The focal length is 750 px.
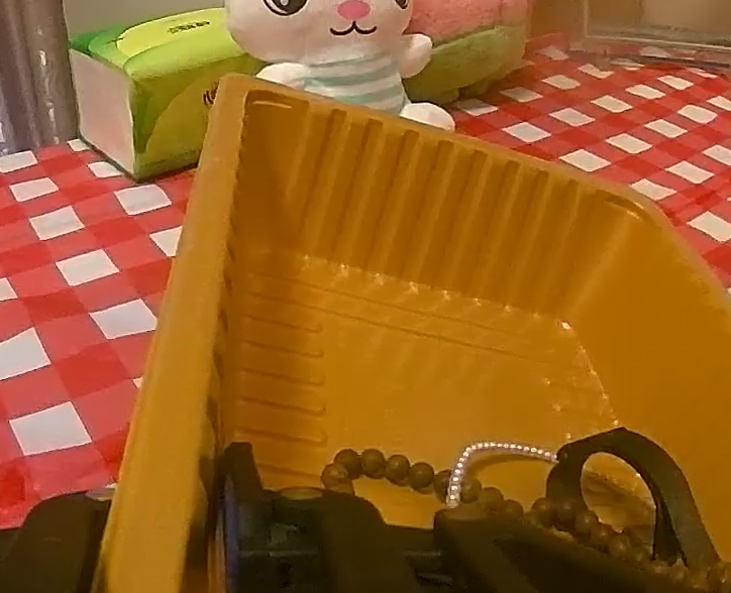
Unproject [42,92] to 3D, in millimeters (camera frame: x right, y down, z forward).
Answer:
(-574, -375, 1237)

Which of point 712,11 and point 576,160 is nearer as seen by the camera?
point 576,160

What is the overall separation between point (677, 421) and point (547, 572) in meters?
0.206

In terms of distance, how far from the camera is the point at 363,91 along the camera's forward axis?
0.430 m

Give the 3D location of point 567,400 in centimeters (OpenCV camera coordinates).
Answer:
(8.3, 4.1, 29.5)

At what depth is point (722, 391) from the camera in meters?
0.246

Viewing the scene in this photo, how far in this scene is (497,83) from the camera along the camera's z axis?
0.608m

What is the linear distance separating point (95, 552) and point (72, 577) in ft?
0.041

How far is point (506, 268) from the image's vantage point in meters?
0.332

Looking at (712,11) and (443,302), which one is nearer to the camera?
(443,302)

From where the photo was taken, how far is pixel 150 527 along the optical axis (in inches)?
3.97

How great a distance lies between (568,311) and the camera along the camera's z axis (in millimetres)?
342

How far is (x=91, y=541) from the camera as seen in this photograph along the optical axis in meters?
0.087

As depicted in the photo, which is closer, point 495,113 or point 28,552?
point 28,552

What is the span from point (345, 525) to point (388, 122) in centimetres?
23.2

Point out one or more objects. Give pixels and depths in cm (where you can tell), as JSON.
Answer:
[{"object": "green tissue box", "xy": [161, 92], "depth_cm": 42.3}, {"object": "thin pearl chain", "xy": [456, 476]}, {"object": "golden plastic tray", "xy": [423, 283], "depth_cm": 32.7}, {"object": "black strap", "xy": [645, 485]}]

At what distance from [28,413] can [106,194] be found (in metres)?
0.195

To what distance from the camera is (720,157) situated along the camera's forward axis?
1.670 ft
